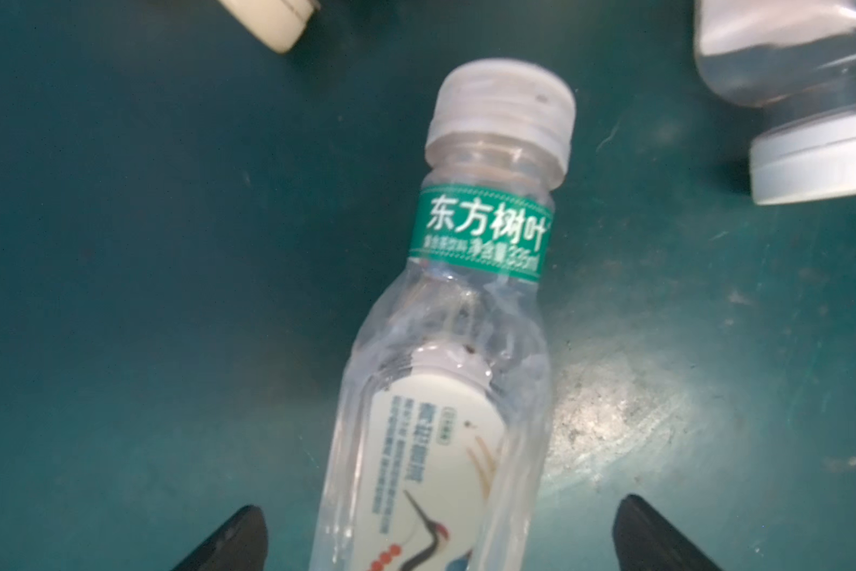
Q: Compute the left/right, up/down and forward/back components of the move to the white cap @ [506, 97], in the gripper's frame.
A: You'd move 0.019 m to the right, 0.091 m up and 0.039 m forward.
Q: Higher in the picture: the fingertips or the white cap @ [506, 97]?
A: The white cap @ [506, 97] is higher in the picture.
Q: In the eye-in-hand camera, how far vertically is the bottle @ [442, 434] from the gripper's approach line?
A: 0.028 m up in the wrist view.
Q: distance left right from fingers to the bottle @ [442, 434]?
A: Estimate: 0.003 m to the right.
